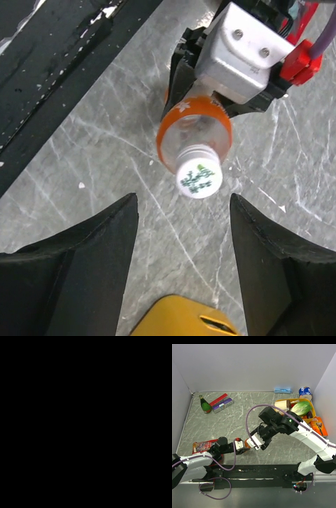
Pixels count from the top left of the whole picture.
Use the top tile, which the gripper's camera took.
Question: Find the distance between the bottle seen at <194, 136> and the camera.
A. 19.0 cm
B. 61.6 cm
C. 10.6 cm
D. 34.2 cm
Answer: A. 19.0 cm

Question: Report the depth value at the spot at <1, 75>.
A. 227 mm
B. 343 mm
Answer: B. 343 mm

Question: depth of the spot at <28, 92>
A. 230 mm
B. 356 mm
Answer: B. 356 mm

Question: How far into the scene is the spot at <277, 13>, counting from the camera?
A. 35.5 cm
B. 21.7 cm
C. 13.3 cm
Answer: B. 21.7 cm

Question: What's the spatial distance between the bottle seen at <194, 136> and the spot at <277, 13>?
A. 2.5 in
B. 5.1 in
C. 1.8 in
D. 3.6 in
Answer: B. 5.1 in

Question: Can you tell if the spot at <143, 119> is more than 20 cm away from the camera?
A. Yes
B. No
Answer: A. Yes

